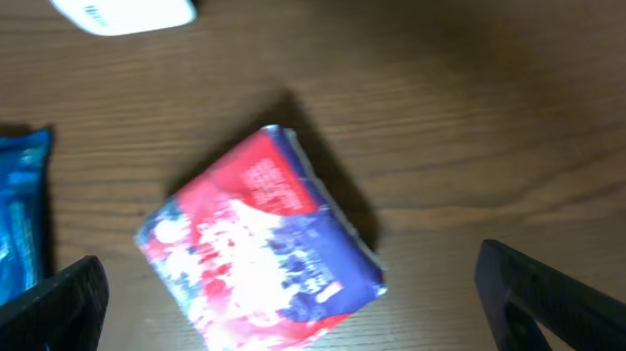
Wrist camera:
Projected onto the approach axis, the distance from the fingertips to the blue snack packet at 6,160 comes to 17.5cm.
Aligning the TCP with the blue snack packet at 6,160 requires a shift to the left.
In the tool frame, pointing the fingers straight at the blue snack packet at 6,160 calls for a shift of 21.2cm left and 5.3cm down.
